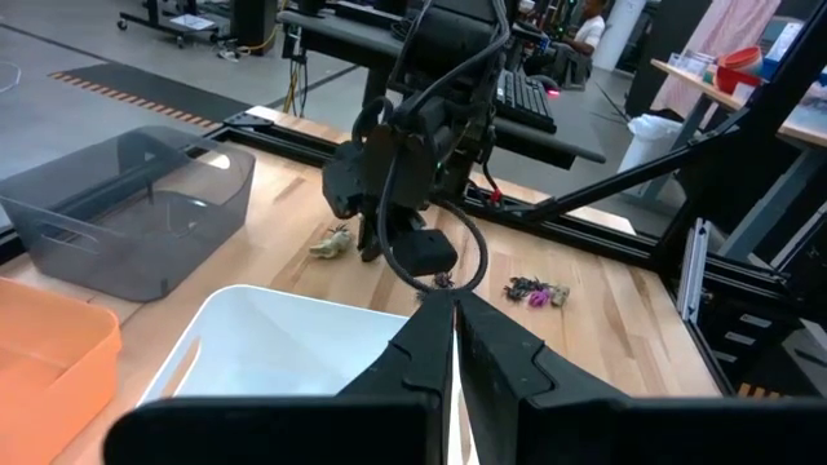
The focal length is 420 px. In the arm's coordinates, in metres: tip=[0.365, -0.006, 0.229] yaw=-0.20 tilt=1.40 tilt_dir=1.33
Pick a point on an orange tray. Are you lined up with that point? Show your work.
Orange tray: pixel (58, 331)
Going straight down, the gripper lands: below the image
Gap right in the image ≈ -0.223 m
Gap up in the image ≈ 0.134 m
Image right, in the arm's axes = (cos(yaw), sin(yaw)) = (cos(-0.20), sin(-0.20)) = (0.980, -0.199)
Image up, in the arm's axes = (-sin(yaw), cos(yaw)) = (0.199, 0.980)
Move = gap right · image right + gap up · image up = -0.223 · (0.980, -0.199) + 0.134 · (0.199, 0.980) = (-0.192, 0.176) m
Goal = tip + move = (0.365, -0.006) + (-0.192, 0.176) = (0.173, 0.170) m
Distance to move = √((-0.192)² + 0.176²) = 0.260 m
Lined up (within 0.02 m)? 0.260 ≥ 0.02, so no
